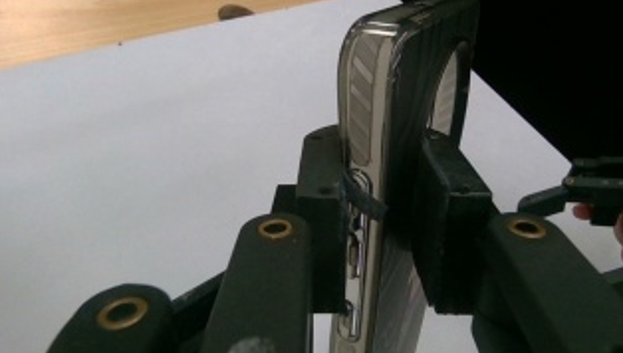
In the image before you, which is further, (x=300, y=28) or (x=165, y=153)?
(x=300, y=28)

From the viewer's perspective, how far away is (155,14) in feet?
1.46

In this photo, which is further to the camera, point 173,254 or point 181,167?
point 181,167

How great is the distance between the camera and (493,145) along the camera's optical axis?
0.49 m

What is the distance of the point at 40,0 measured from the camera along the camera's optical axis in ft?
1.32

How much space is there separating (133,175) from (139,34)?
178 mm

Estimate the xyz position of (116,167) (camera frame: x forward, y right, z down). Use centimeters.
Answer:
(31.7, -14.1, -0.7)

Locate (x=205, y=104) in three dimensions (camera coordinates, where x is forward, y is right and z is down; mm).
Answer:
(377, -92, -63)

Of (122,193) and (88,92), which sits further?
(88,92)

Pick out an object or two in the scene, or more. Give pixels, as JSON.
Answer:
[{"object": "case", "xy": [405, 68]}]

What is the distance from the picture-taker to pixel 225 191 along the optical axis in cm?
33.8

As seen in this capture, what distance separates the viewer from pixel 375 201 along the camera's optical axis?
8.7 centimetres

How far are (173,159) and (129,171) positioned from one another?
0.03m

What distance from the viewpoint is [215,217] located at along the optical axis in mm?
324

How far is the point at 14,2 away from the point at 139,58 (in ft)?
0.43

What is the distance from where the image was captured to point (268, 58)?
17.26 inches

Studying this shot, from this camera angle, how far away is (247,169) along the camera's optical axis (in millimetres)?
356

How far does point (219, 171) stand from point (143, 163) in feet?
0.18
